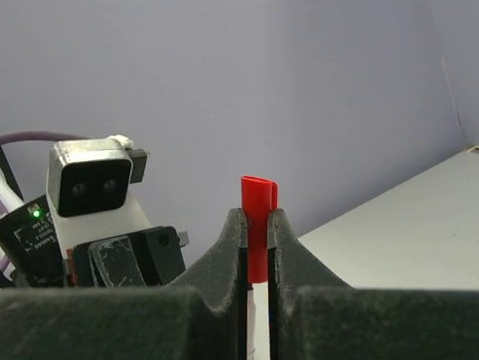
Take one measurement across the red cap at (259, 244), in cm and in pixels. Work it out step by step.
Physical size ≈ 3.6 cm
Edge pixels: (259, 178), (259, 281)
Size in pixels = 281 − 178 = 103 px
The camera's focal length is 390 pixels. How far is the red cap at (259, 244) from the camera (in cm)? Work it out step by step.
Distance from the camera = focal length × physical size / size in pixels = 390 × 3.6 / 103 = 13.6 cm
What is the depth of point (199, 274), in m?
0.085
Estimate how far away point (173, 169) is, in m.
0.747
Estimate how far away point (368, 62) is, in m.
0.785
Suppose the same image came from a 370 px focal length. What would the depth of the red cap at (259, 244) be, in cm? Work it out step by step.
Distance from the camera = focal length × physical size / size in pixels = 370 × 3.6 / 103 = 12.9 cm
